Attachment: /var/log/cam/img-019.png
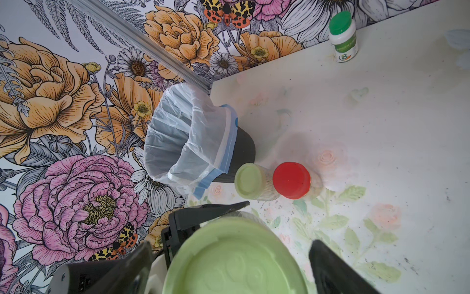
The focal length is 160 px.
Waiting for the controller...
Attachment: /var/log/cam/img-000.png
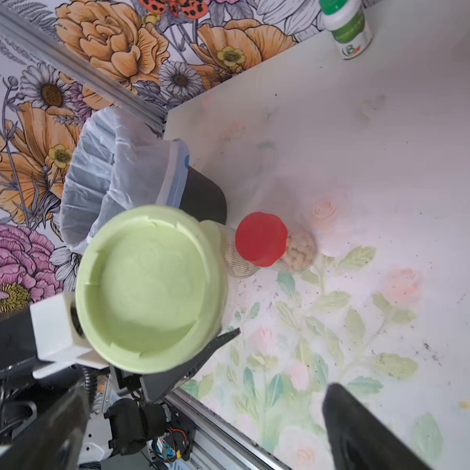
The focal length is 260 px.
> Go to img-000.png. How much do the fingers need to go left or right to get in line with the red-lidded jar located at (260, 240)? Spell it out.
right: seven centimetres
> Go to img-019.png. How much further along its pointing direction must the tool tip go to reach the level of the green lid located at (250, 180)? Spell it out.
twenty-five centimetres
